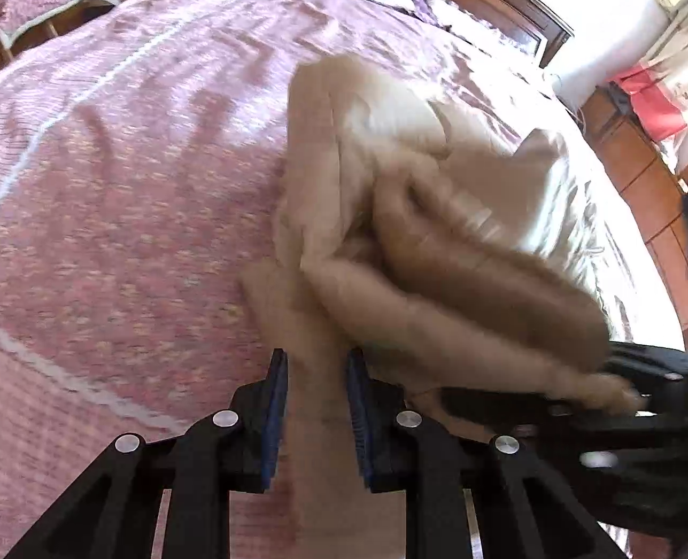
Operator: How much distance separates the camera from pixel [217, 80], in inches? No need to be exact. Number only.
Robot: 11
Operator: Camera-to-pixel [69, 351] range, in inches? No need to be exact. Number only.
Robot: 5
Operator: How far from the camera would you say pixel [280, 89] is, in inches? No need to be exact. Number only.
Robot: 12
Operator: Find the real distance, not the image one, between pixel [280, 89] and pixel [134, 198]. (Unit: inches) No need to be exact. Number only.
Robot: 8
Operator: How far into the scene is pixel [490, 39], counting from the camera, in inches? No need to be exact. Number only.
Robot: 45
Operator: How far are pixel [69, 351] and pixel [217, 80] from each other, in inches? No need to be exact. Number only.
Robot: 12
